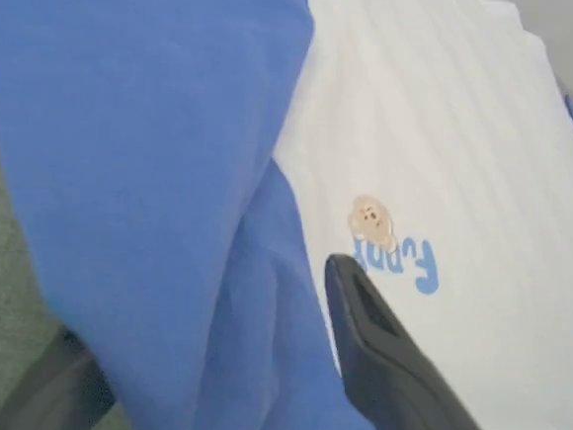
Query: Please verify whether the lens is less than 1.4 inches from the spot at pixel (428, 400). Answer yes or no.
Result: No.
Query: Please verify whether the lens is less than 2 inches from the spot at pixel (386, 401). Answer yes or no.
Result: No.
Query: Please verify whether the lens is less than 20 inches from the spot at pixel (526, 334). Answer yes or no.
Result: Yes.
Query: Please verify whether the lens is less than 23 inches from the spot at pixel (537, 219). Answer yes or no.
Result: Yes.
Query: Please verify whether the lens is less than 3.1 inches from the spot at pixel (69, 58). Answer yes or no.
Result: No.
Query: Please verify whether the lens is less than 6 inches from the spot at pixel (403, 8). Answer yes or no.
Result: No.
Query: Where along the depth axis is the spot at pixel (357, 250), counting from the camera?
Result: 7.4 inches or so.
